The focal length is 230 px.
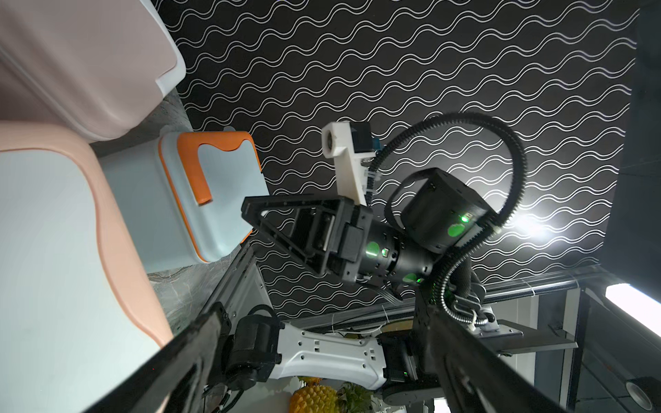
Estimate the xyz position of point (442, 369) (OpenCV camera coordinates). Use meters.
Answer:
(0.044, 0.061, 0.087)

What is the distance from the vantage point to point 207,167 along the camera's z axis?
286 mm

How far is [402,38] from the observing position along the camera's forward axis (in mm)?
485

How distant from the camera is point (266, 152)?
57.3 centimetres

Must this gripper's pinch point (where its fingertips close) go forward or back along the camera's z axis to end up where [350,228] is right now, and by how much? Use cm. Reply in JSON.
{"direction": "forward", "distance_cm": 11.8}

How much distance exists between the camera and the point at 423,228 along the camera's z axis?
237 mm

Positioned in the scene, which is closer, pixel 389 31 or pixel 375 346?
pixel 375 346

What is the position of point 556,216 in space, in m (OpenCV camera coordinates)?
(0.589, 0.050, 0.587)

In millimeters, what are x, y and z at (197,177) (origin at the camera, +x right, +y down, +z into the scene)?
(-148, -20, 268)

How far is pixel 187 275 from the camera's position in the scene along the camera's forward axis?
0.424 meters

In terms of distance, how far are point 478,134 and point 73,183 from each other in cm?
65.1

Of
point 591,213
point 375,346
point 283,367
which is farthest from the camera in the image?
point 591,213

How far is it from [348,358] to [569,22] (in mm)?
730

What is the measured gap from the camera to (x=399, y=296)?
0.888 ft

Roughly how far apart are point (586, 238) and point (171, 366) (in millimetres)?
911

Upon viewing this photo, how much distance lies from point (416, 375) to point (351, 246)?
0.301 metres

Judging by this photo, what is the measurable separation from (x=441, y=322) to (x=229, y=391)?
0.435 meters

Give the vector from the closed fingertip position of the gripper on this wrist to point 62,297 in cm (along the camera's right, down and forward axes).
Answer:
(-15.8, 0.7, 4.3)

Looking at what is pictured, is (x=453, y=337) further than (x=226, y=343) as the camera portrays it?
No

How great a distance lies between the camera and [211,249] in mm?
280

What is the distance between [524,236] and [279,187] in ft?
2.162

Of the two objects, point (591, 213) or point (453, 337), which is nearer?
point (453, 337)

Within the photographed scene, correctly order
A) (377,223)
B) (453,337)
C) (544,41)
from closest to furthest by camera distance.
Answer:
(453,337), (377,223), (544,41)

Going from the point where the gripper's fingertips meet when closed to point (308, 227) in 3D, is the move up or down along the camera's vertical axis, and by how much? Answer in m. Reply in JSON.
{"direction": "up", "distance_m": 0.023}

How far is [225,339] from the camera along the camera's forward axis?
0.389m

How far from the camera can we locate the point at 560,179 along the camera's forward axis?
555mm

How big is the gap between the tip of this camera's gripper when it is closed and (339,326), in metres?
0.692
